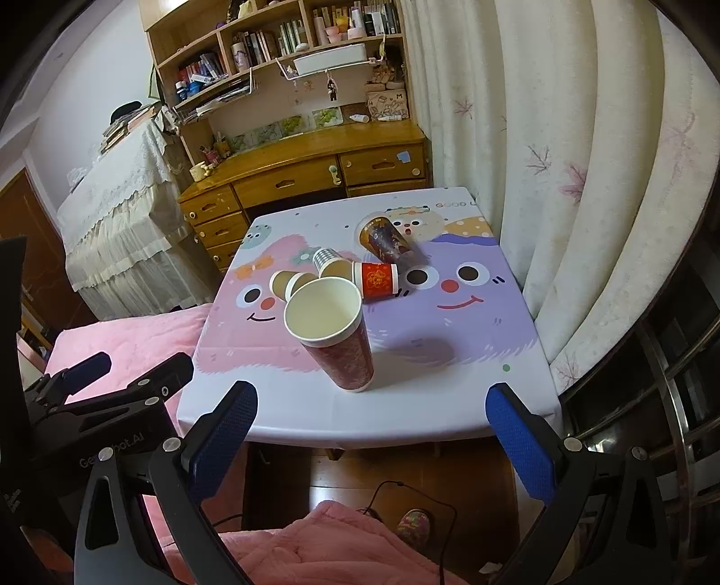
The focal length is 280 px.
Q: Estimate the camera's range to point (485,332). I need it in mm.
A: 437
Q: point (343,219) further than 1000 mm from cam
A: No.
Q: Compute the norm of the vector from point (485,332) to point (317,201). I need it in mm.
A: 1004
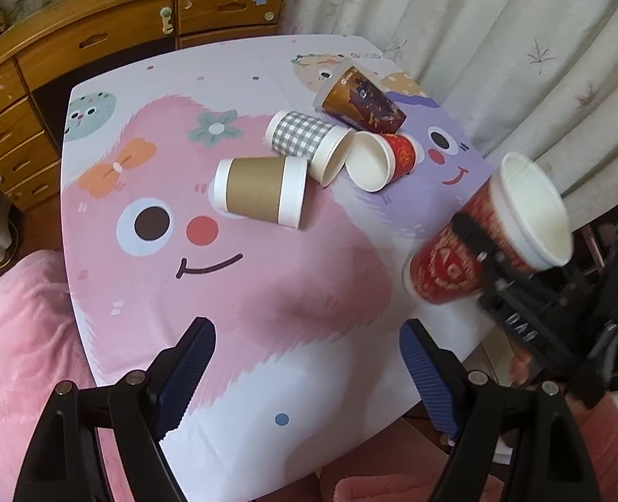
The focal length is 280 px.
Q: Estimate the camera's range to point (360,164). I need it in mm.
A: 328
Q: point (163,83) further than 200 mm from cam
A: Yes.
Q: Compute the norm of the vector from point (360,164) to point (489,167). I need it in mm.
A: 322
